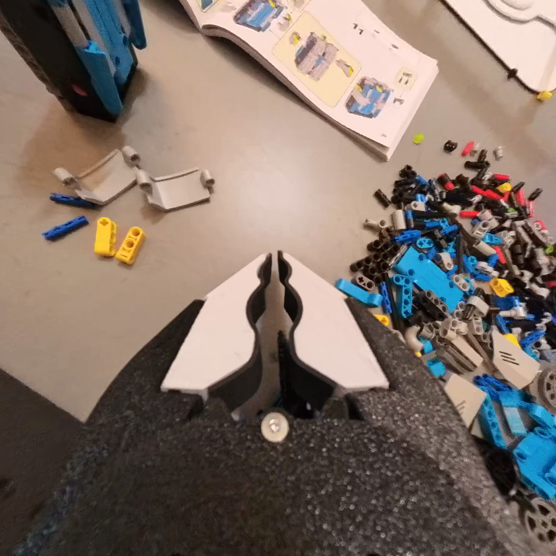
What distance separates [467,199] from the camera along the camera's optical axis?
0.672 feet

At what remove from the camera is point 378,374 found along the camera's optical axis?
0.219 ft

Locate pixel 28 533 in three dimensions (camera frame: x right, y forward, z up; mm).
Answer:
(-111, 104, -114)

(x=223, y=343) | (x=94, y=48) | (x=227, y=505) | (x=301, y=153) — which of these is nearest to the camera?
(x=227, y=505)

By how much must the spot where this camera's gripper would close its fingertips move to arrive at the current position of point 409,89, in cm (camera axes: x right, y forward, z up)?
(12.1, 6.0, 15.7)

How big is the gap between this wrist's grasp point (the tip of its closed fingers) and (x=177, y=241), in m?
0.068

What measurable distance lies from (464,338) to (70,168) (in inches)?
12.18

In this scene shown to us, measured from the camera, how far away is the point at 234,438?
0.050m

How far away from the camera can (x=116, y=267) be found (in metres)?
0.148

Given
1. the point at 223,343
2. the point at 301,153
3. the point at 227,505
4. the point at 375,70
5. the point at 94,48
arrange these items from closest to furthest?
the point at 227,505, the point at 223,343, the point at 94,48, the point at 301,153, the point at 375,70

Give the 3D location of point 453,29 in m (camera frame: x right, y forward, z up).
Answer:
(0.184, 0.245, 0.261)

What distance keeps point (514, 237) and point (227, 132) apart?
25.9 cm

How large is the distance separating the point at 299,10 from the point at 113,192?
21.3 centimetres

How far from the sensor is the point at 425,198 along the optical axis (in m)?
0.197

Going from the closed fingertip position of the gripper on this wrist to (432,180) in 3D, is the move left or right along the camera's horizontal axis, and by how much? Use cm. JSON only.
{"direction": "right", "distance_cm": 13.3}

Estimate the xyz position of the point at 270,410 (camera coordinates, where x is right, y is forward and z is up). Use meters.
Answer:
(-0.004, 0.146, -0.083)

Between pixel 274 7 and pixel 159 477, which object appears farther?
pixel 274 7

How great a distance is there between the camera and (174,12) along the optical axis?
7.40 inches

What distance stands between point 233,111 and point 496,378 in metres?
0.294

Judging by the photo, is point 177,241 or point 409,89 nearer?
point 177,241

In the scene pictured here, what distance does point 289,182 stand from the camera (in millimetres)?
181

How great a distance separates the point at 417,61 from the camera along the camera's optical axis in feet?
0.732

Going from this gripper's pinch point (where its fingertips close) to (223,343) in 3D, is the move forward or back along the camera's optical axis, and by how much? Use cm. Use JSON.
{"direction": "back", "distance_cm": 7.7}

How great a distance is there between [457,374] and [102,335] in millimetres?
248

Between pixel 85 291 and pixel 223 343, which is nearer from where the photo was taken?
pixel 223 343

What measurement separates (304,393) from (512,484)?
0.622ft

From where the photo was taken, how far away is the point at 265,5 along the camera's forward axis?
0.188 meters
